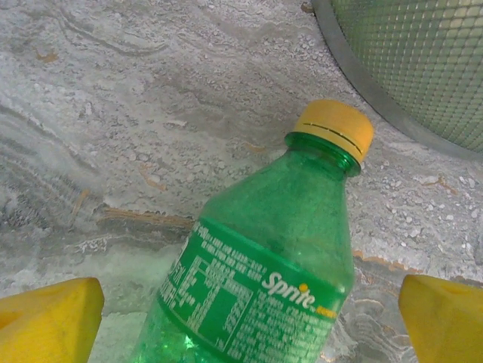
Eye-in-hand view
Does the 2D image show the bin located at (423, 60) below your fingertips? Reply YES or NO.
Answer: NO.
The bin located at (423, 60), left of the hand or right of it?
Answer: Should be right.
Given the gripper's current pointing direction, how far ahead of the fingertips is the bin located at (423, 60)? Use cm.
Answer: 4.8 centimetres or so.
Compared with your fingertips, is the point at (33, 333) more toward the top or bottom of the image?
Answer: The point at (33, 333) is closer to the bottom edge than the fingertips.
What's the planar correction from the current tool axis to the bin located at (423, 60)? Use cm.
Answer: It's 6.3 centimetres right and 6.5 centimetres up in the gripper's frame.
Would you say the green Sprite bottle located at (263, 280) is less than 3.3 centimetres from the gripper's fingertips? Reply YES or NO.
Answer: YES.
